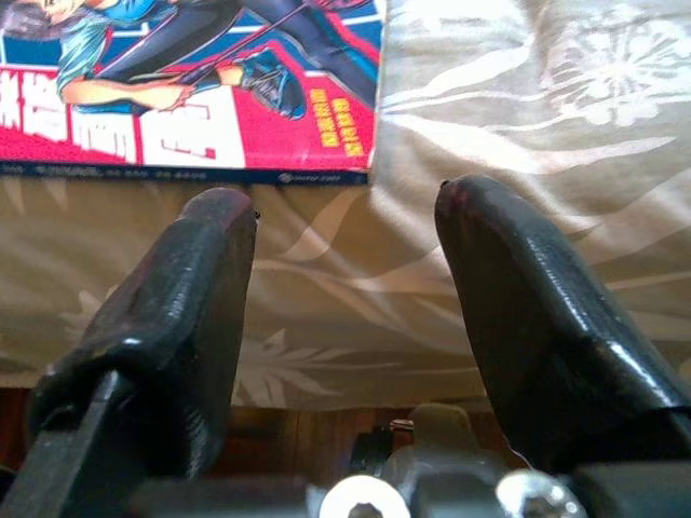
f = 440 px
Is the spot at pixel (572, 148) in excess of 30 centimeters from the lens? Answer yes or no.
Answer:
No
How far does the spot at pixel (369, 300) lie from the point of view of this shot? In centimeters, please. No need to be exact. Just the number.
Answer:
19
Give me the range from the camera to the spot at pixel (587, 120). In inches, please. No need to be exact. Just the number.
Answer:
7
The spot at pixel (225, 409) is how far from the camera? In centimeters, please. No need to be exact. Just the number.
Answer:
7
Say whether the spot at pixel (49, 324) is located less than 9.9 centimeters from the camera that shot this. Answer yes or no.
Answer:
No
